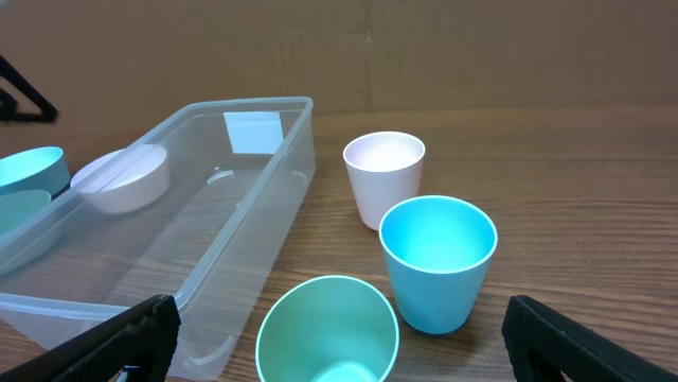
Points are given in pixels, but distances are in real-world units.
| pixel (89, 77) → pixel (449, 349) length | 32.4 inches |
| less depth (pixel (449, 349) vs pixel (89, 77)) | pixel (449, 349) |
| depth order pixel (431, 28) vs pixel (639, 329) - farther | pixel (431, 28) |
